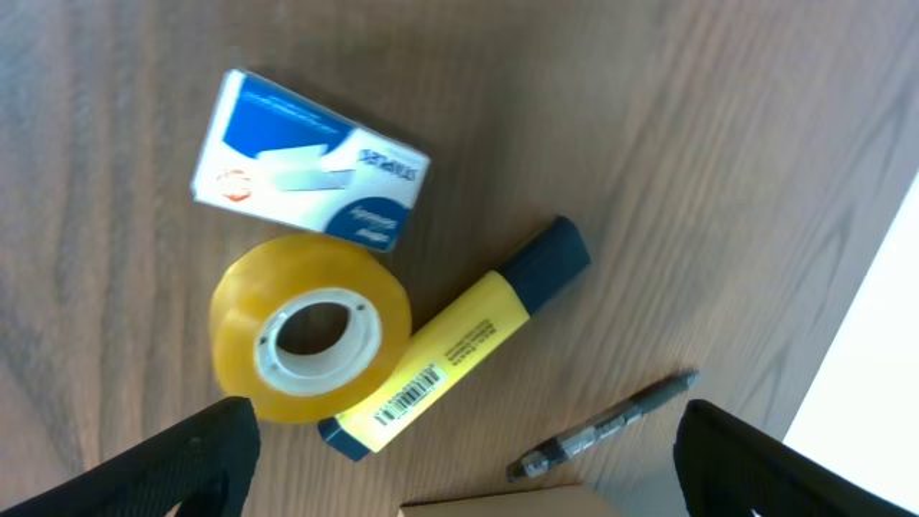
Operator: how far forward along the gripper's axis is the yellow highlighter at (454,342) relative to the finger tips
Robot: 2.4 inches
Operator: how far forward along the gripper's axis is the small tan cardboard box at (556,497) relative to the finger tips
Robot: 4.1 inches
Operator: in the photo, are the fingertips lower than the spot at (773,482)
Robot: No
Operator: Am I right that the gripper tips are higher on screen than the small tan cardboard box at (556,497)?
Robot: Yes
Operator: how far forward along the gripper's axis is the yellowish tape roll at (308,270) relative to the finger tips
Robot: 1.5 inches
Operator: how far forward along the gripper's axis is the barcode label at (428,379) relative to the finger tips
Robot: 2.2 inches
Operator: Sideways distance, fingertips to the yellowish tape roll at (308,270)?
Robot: 1.6 inches left
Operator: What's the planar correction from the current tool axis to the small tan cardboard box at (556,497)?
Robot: 2.1 inches right, 6.3 inches down
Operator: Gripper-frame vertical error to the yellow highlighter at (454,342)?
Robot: 1.0 inches down
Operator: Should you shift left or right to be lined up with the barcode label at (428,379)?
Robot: Left
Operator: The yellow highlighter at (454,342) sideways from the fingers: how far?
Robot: 0.1 inches left
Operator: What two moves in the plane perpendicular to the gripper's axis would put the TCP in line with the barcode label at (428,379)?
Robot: 0.4 inches left, 1.5 inches down
